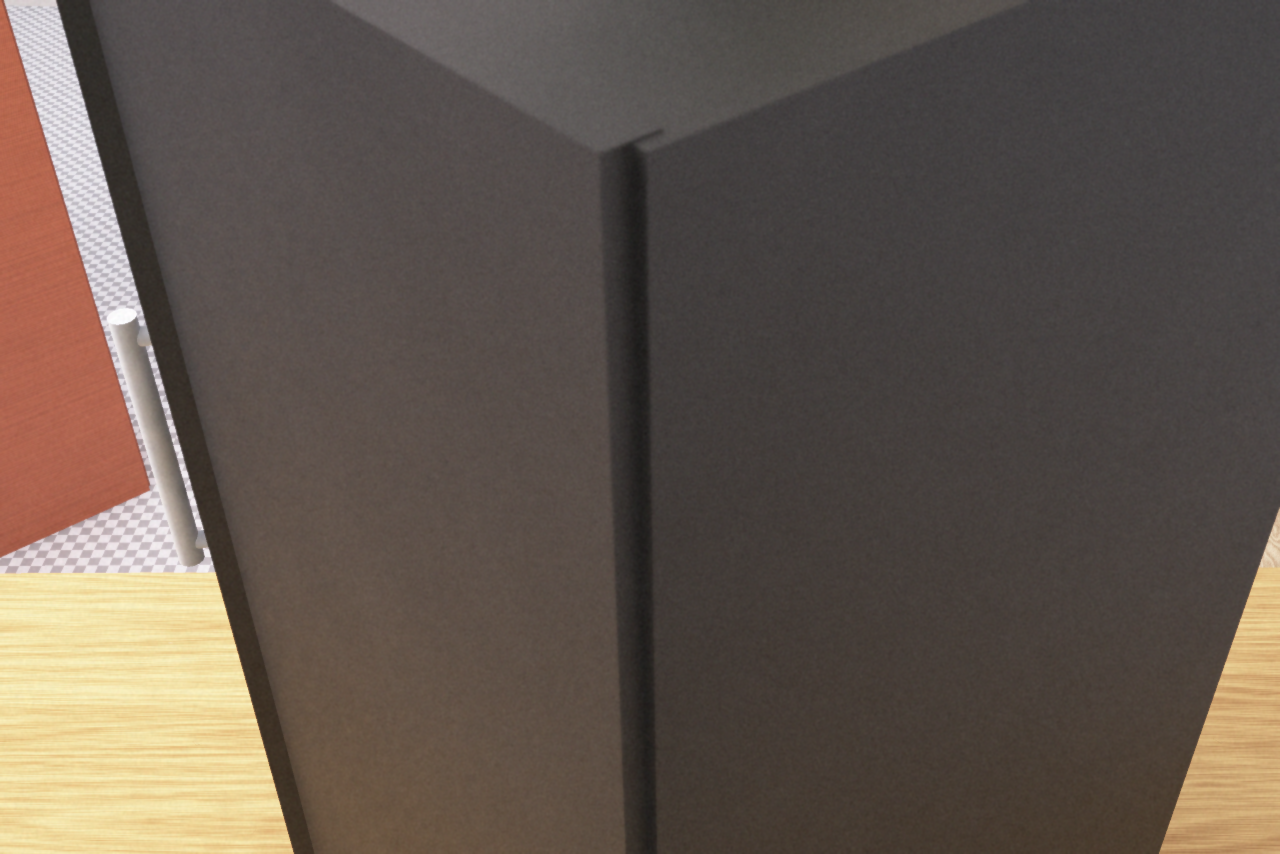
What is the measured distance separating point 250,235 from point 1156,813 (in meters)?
0.43

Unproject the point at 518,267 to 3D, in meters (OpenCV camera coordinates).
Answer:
(-0.020, -0.027, 0.238)

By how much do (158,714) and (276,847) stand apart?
12.5 centimetres

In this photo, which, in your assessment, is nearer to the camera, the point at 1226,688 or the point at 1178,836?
the point at 1178,836

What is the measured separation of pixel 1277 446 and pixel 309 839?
400 millimetres

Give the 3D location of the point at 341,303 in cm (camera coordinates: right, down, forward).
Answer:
(-6.5, -2.7, 30.8)

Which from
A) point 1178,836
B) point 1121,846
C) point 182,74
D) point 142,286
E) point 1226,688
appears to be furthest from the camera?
point 1226,688

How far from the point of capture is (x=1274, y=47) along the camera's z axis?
1.038 ft

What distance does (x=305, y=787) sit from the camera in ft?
1.78

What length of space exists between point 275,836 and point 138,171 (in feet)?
1.50

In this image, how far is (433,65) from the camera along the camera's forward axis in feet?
0.76

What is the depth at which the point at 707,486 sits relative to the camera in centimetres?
25.6

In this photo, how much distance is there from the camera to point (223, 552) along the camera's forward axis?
19.01 inches

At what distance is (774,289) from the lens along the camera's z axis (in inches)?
9.48

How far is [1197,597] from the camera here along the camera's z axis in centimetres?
46.8

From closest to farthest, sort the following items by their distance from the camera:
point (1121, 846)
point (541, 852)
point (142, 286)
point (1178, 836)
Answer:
1. point (541, 852)
2. point (142, 286)
3. point (1121, 846)
4. point (1178, 836)

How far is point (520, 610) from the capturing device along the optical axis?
0.30 m

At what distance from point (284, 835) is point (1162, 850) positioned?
1.493 feet

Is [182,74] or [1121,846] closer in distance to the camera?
[182,74]

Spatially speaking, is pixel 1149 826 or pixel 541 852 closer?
pixel 541 852

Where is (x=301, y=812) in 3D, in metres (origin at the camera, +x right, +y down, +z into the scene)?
(-0.137, 0.156, 0.572)

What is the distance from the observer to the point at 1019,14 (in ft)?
0.81

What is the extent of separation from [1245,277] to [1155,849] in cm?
31.7
